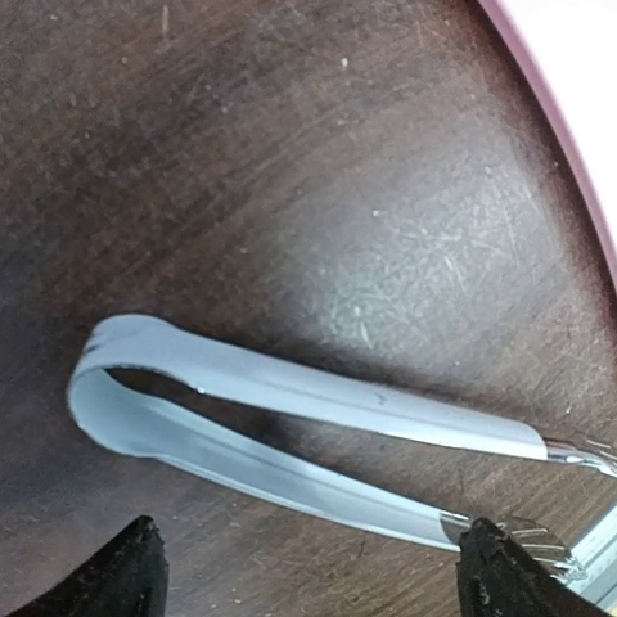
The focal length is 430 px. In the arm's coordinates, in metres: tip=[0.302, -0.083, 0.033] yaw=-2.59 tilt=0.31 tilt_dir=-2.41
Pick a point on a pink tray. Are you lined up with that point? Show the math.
Pink tray: pixel (607, 64)
Going straight down, the gripper lands at: (288, 487)
Error right in the image ≈ 0.109 m
Error up in the image ≈ 0.124 m
Image right, in the arm's axes = (cos(yaw), sin(yaw)) = (cos(-2.59), sin(-2.59)) = (-0.852, -0.524)
Image up, in the arm's axes = (-sin(yaw), cos(yaw)) = (0.524, -0.852)
Move = error right × image right + error up × image up = 0.109 × (-0.852, -0.524) + 0.124 × (0.524, -0.852) = (-0.028, -0.163) m
Goal = tip + move = (0.302, -0.083) + (-0.028, -0.163) = (0.274, -0.246) m
Length of the move = √((-0.028)² + (-0.163)²) = 0.165 m
Lined up (within 0.02 m)? 0.165 ≥ 0.02, so no
